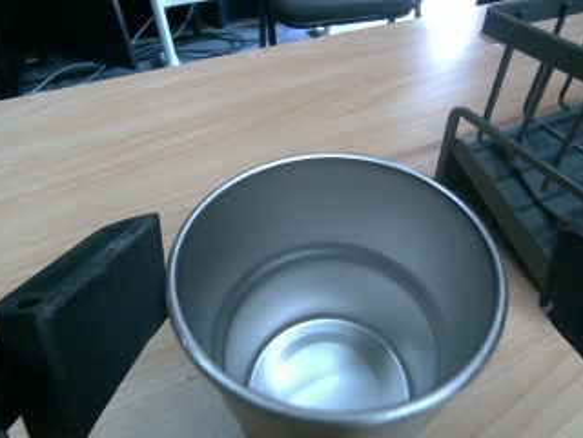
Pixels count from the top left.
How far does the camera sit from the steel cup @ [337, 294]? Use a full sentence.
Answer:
The steel cup @ [337, 294] sits 155 mm from the camera.
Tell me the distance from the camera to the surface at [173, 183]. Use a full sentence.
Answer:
From the viewpoint of this photo, the surface at [173, 183] is 247 mm away.
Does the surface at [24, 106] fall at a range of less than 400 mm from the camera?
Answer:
Yes
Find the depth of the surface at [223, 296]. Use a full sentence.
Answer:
From where the picture was taken, the surface at [223, 296] is about 130 mm away.
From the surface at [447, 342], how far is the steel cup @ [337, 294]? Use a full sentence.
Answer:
The actual distance between the surface at [447, 342] and the steel cup @ [337, 294] is close to 49 mm.
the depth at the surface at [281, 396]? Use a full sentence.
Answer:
Relative to the camera, the surface at [281, 396] sits at a depth of 150 mm.
